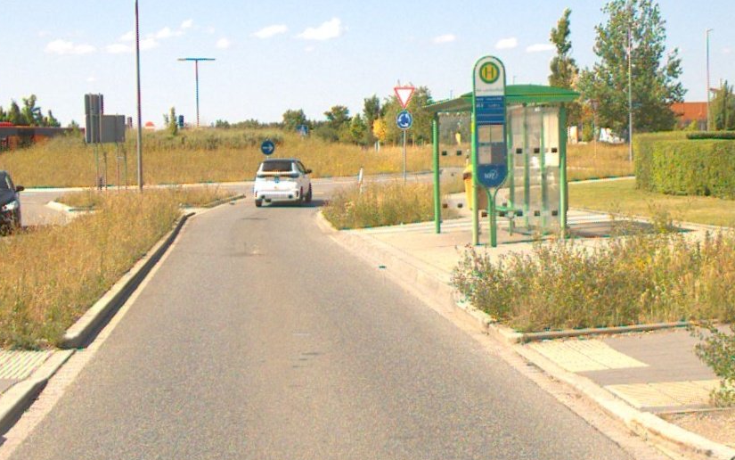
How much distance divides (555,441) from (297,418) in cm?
168

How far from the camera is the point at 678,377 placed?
10043mm

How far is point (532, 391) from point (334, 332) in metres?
4.01

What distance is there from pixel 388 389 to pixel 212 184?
157 feet

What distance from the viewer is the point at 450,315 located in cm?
1538

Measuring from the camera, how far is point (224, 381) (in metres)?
10.5

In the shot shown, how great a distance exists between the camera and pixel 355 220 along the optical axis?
111ft

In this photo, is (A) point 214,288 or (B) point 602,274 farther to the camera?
(A) point 214,288

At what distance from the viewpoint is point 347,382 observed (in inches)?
413

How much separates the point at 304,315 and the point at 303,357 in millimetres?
3380

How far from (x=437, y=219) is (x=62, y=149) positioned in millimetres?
39172

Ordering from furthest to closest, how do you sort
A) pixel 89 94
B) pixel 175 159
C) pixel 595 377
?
1. pixel 175 159
2. pixel 89 94
3. pixel 595 377

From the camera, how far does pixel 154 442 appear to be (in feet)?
27.1

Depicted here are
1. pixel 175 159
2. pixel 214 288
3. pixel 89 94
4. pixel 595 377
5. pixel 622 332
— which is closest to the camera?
pixel 595 377

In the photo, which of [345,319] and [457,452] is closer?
[457,452]

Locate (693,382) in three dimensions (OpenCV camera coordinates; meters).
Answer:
(2.19, 0.97, 9.71)

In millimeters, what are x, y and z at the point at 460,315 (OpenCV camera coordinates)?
(982, 862, 15383)

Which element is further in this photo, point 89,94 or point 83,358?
point 89,94

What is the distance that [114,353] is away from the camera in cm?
1215

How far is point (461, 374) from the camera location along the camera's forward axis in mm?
10865

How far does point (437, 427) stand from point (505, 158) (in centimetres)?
2008

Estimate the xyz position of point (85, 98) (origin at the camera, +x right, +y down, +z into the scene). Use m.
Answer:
(-9.28, -4.10, 47.11)

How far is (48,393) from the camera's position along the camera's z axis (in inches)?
393
